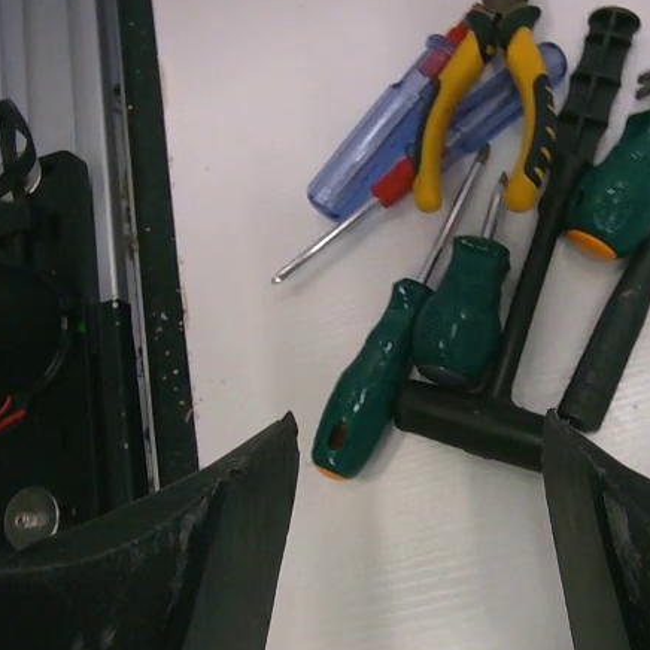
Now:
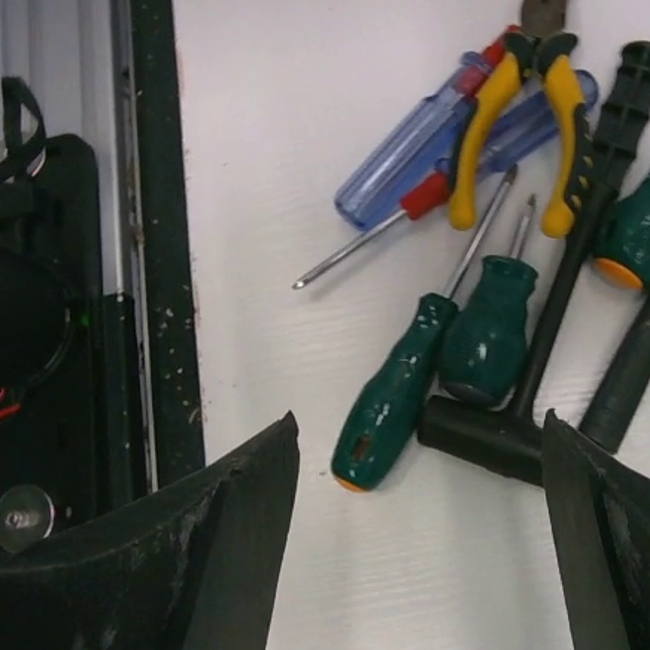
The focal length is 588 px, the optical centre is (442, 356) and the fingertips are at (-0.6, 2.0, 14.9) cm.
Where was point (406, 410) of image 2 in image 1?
[382, 396]
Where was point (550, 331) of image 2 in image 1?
[526, 309]
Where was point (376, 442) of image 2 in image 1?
[353, 429]
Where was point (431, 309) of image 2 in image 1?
[403, 294]
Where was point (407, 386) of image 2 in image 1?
[383, 372]
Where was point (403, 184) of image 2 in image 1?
[373, 172]
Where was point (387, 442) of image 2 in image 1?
[365, 429]
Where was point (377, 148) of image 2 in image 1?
[346, 139]
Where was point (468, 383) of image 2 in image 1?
[440, 365]
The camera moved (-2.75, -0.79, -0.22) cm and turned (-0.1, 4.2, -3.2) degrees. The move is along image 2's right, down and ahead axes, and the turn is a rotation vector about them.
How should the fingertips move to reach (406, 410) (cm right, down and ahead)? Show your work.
Same point in image 1: (382, 396)
Lens distortion: small
With the camera's turn undone = (382, 396) rotated by (0.1, -4.2, 3.2) degrees = (336, 391)
Disparity in x = 336 - 406 = -70 px
Pixels from centre = 336 - 442 = -106 px
Depth = (focal length * move right - pixels from centre * move ahead) / disparity = (588 * (-2.75) - (-106) * (-0.22)) / (-70) = (-1617 - 23.32) / (-70) = -1640.32 / (-70) = 23.4 cm
Right of the camera = (x - centre x) * depth / focal length = (406 - 442) * 23.4 / 588 = -1.4 cm
Down from the camera = (y - centre y) * depth / focal length = (410 - 356) * 23.4 / 588 = 2.1 cm
Offset = (right, down, depth) - fingertips = (-1.4, 2.1, 23.4) - (-0.6, 2.0, 14.9) = (-0.8, 0.1, 8.5) cm
If I closed now, would that point be between the fingertips? no
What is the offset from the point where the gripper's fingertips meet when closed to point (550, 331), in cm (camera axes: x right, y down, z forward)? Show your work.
Same point in image 1: (526, 309)
Lens distortion: small
With the camera's turn undone = (526, 309) rotated by (0.1, -4.2, 3.2) degrees = (485, 312)
Disparity in x = 485 - 550 = -65 px
Pixels from centre = 485 - 442 = 43 px
Depth = (focal length * move right - pixels from centre * move ahead) / disparity = (588 * (-2.75) - 43 * (-0.22)) / (-65) = (-1617 - (-9.46)) / (-65) = -1607.54 / (-65) = 24.7 cm
Right of the camera = (x - centre x) * depth / focal length = (550 - 442) * 24.7 / 588 = 4.5 cm
Down from the camera = (y - centre y) * depth / focal length = (331 - 356) * 24.7 / 588 = -1.1 cm
Offset = (right, down, depth) - fingertips = (4.5, -1.1, 24.7) - (-0.6, 2.0, 14.9) = (5.1, -3.1, 9.8) cm
If I closed now, would that point be between the fingertips? no
